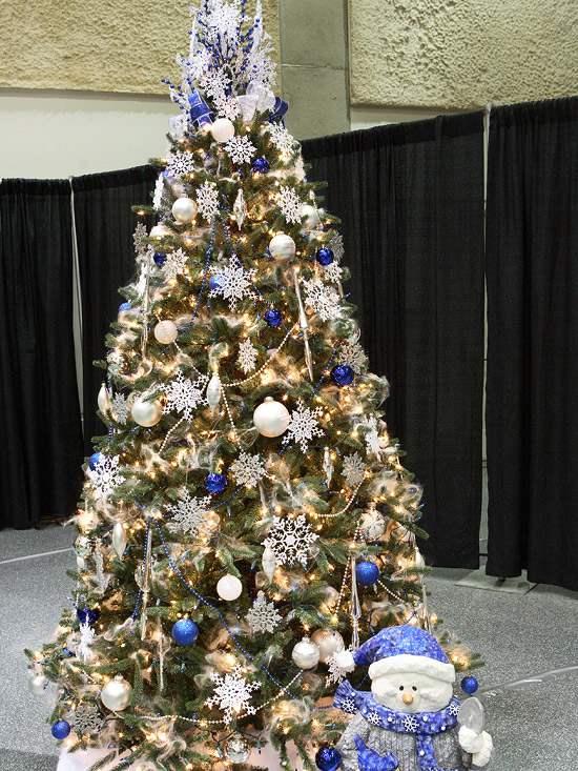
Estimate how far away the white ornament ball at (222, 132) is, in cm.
184.2
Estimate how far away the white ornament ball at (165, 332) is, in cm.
182.8
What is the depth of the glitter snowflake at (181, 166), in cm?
190.2
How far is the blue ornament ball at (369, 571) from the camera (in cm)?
184.4
